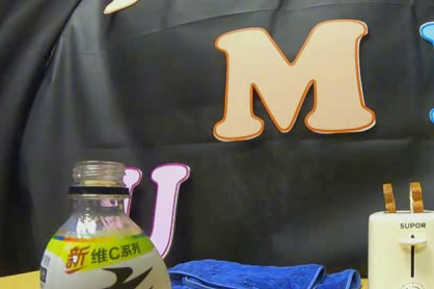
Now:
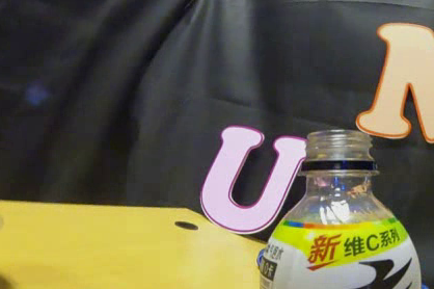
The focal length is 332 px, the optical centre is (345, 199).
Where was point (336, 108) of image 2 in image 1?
[196, 126]
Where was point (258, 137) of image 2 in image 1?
[136, 174]
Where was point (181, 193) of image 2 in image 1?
hidden
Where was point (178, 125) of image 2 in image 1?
[66, 179]
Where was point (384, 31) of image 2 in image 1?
[221, 42]
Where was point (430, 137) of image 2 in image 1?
[283, 127]
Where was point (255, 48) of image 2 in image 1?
[114, 88]
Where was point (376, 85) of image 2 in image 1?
[223, 94]
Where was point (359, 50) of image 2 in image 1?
[203, 66]
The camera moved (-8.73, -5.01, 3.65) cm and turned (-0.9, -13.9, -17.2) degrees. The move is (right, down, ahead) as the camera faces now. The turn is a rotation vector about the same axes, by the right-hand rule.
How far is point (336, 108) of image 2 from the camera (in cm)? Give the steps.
Match in image 1: (196, 126)
Lens distortion: too large to triangulate
Depth ≈ 77.6 cm
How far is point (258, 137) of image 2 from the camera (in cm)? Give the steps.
Match in image 1: (136, 174)
Lens distortion: too large to triangulate
Depth ≈ 84.9 cm
